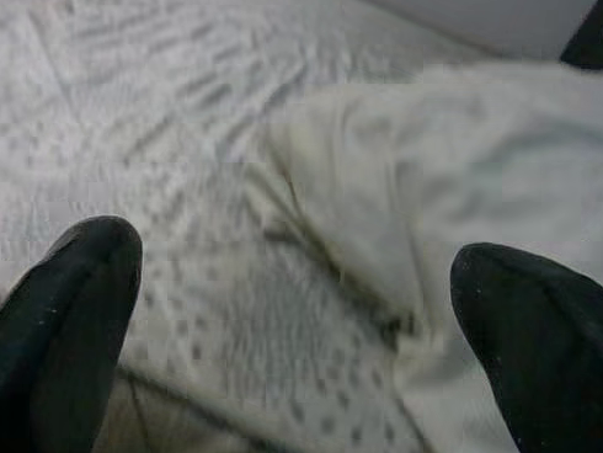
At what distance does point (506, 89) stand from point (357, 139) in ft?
0.372

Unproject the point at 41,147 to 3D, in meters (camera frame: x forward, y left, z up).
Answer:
(0.357, 0.193, 0.059)

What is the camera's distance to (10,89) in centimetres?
40.3

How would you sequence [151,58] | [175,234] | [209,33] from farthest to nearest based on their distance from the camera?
[209,33] → [151,58] → [175,234]

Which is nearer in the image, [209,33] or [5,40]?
[5,40]

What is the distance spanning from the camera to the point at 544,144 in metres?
0.299

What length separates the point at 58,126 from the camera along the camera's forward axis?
0.386 meters

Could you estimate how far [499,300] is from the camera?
0.089 m

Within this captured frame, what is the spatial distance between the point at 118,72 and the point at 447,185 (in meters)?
0.369

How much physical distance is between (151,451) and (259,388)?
0.202ft

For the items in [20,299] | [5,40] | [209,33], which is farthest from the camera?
[209,33]

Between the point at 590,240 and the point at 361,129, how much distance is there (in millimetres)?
148

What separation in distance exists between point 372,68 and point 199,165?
52.8 cm

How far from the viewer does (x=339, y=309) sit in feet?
1.116

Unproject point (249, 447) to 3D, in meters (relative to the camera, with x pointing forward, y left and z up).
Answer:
(0.246, 0.026, -0.109)

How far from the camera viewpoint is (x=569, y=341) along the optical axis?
7.0cm

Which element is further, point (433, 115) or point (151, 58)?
point (151, 58)

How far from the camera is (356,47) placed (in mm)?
929

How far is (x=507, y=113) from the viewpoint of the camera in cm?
31.6

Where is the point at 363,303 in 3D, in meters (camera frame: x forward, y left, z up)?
(0.351, -0.042, -0.053)

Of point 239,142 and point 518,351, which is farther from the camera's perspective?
point 239,142

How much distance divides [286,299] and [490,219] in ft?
0.439

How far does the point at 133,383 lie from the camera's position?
0.246 meters
